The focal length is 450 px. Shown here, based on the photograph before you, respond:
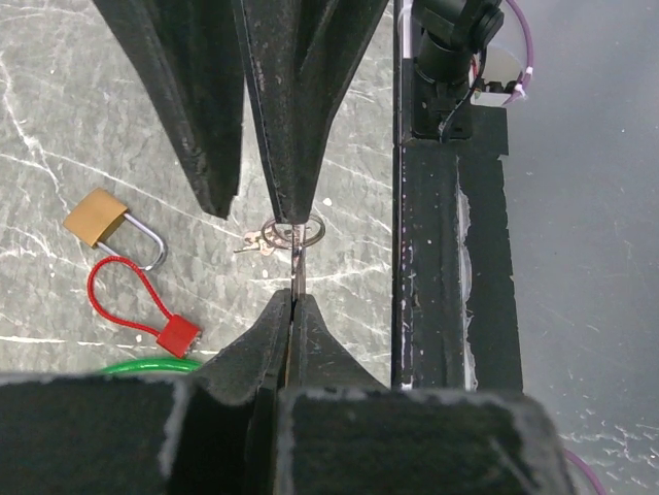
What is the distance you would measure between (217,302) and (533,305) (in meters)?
0.33

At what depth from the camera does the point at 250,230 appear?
0.49 meters

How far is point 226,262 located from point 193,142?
38.0 cm

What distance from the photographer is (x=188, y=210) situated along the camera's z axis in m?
0.49

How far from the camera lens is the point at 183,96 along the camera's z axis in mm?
98

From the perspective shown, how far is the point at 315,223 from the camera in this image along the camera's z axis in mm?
491

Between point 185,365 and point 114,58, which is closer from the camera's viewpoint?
point 185,365

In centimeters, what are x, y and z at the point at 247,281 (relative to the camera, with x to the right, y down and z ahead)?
(-8.7, 3.5, 46.7)

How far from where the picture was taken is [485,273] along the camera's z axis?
18.59 inches

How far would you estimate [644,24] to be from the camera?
0.60 metres

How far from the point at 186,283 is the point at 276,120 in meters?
0.40

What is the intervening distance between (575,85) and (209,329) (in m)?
0.53

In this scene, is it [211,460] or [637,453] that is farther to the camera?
[637,453]

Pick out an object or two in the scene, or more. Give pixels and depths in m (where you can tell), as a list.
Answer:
- padlock (99, 219): 0.468 m
- ring (292, 232)
- key (296, 270)

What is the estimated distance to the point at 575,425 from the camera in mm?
424

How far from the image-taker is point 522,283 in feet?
1.54

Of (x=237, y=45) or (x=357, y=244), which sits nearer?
(x=237, y=45)

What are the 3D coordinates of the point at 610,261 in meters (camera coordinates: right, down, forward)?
(0.300, 0.015, 0.482)
